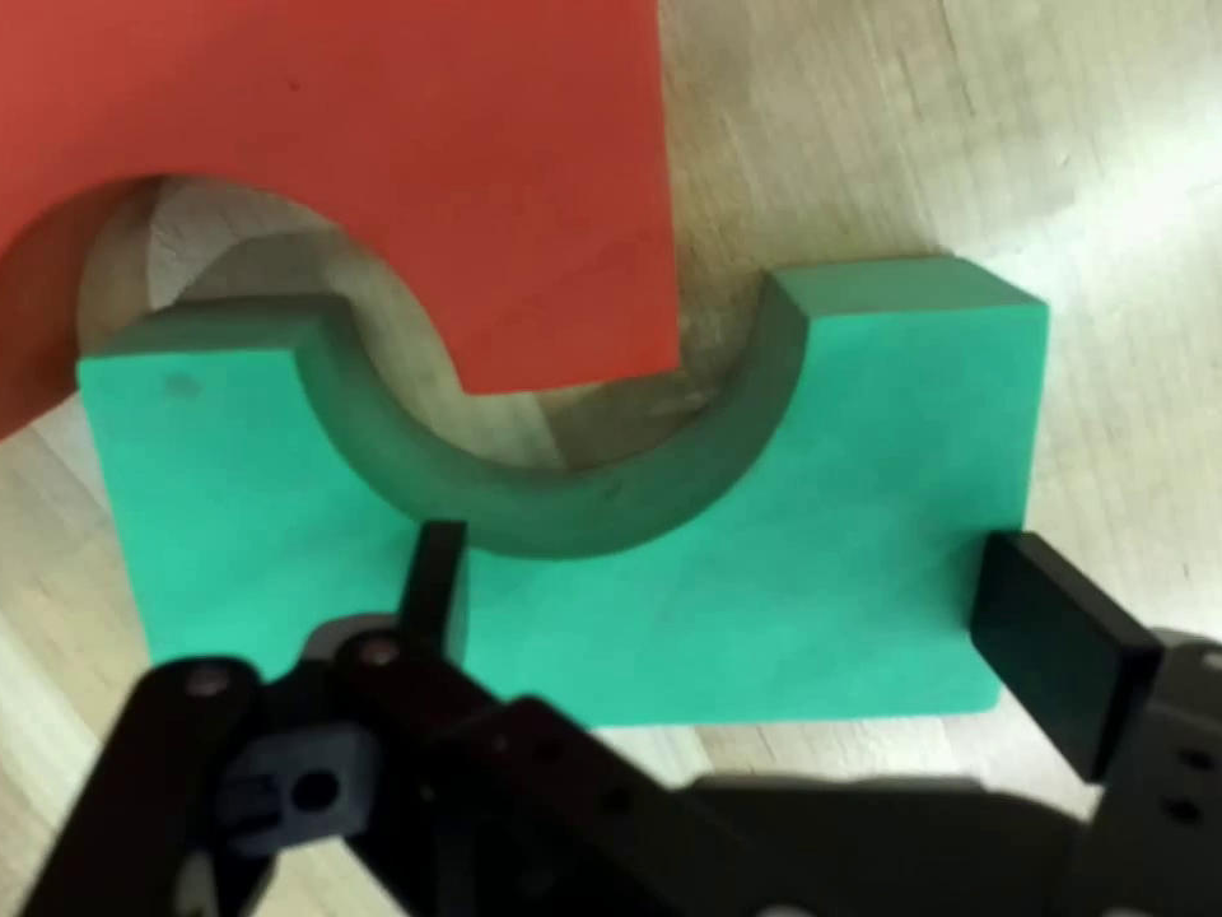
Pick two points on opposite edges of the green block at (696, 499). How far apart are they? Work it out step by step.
Actual size: about 15.1 cm
Opposite edges: (120, 534), (1027, 480)
Size in pixels = sqrt((1027 - 120)^2 + (534 - 480)^2) = 909 px
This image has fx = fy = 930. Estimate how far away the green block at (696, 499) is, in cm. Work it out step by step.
Depth = focal length * actual size / size in pixels = 930 * 15.1 / 909 = 15.4 cm
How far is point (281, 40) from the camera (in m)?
0.129
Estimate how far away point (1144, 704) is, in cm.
10.0
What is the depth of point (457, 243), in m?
0.138
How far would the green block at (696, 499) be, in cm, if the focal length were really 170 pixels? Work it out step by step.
Depth = focal length * actual size / size in pixels = 170 * 15.1 / 909 = 2.8 cm
